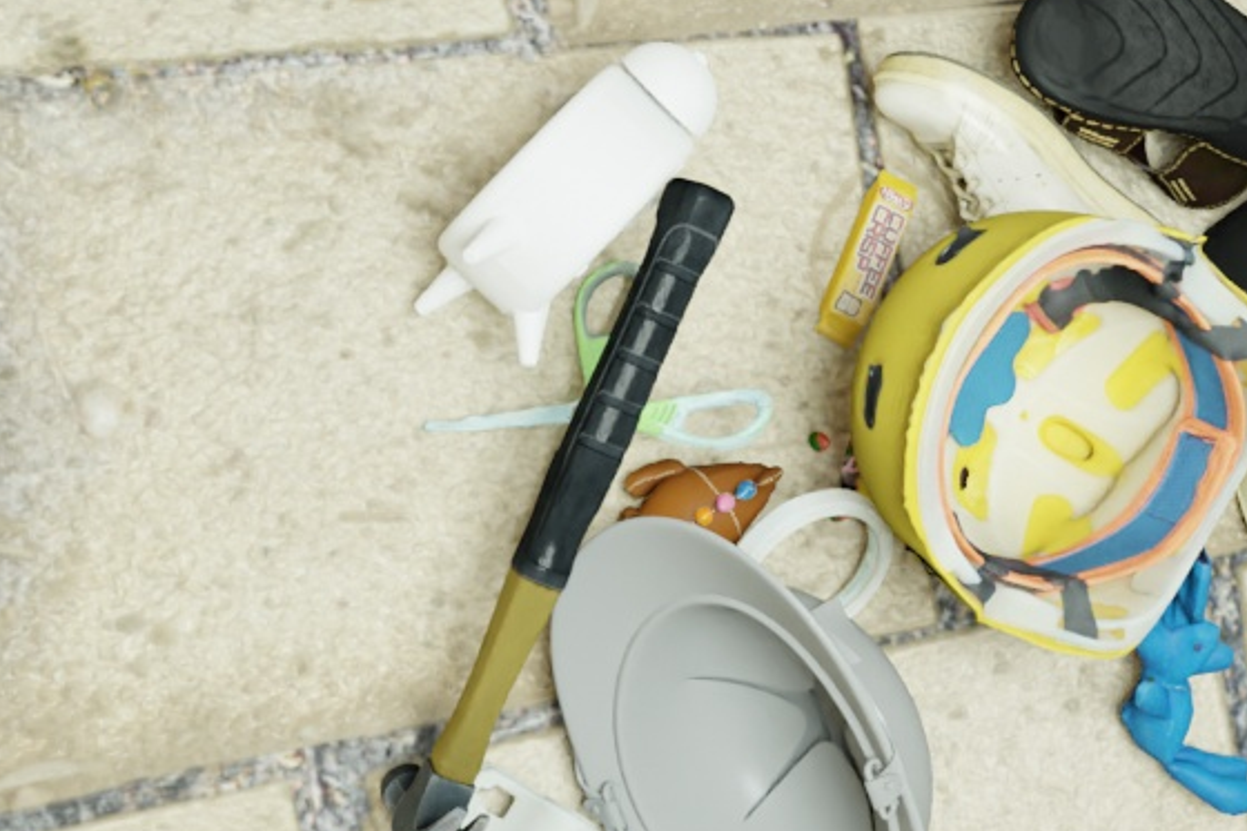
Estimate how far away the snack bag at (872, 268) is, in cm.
109.4
